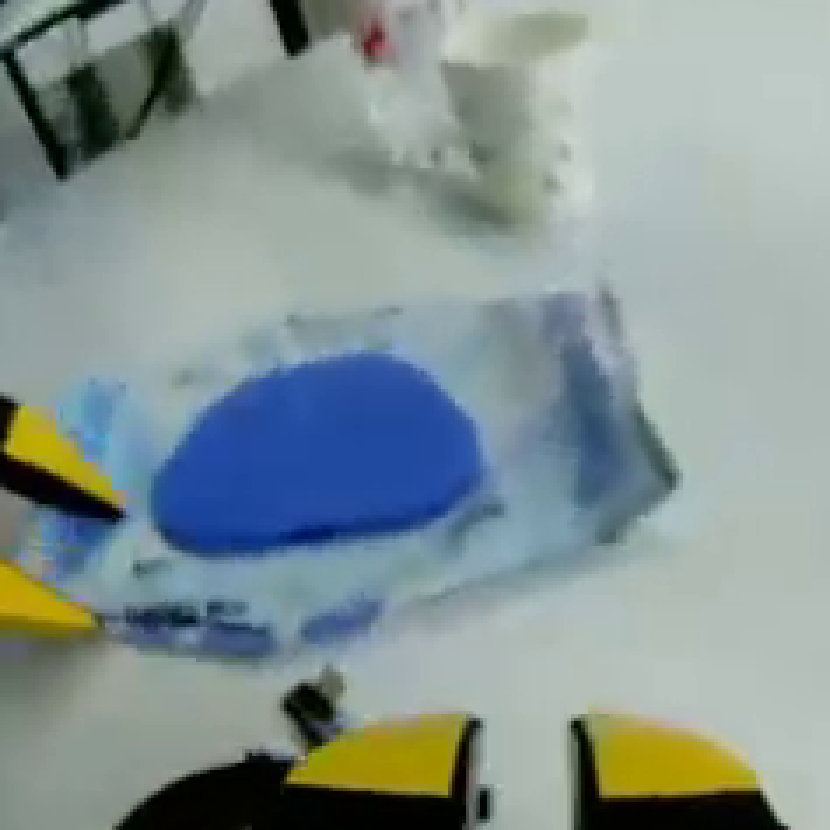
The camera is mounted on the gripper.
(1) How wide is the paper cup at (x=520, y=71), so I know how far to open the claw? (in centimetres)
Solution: 5.2 cm.
